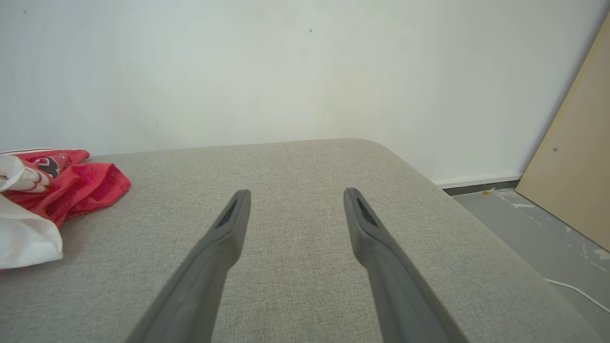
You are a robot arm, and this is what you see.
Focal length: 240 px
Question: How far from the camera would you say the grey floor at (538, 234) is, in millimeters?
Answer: 790 mm

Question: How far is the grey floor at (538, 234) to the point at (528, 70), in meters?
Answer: 0.561 m

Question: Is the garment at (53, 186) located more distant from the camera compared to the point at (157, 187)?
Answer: no

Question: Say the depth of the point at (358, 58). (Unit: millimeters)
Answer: 593 mm

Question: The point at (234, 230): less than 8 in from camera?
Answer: yes

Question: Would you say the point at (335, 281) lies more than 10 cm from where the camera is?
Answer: yes

